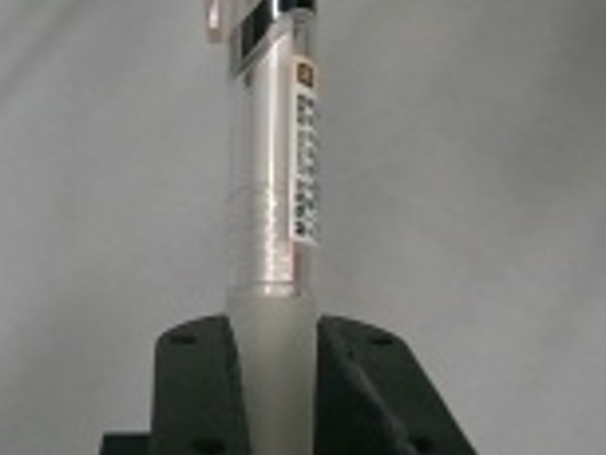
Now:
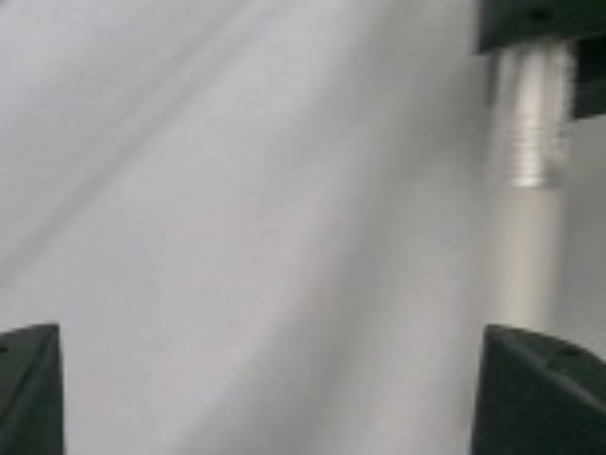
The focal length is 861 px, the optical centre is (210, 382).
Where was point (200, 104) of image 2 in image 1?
out of view
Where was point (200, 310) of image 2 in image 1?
[120, 227]
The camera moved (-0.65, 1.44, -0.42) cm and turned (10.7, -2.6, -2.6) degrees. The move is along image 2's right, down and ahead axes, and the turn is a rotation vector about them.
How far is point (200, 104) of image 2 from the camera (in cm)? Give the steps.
Same point in image 1: out of view, so can't triangulate
Estimated depth ≈ 17.8 cm
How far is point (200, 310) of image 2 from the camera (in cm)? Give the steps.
Same point in image 1: (120, 227)
Lens distortion: small
Corrected for the turn = (120, 227) rotated by (-10.7, 2.6, 2.6) degrees = (164, 387)
Disparity in y = 387 - 310 = 77 px
Pixels from centre = 387 - 382 = 5 px
Depth = (focal length × move down - pixels from centre × move ahead) / disparity = (861 × 1.44 - 5 × (-0.42)) / 77 = (1239.84 - (-2.1)) / 77 = 1241.94 / 77 = 16.1 cm
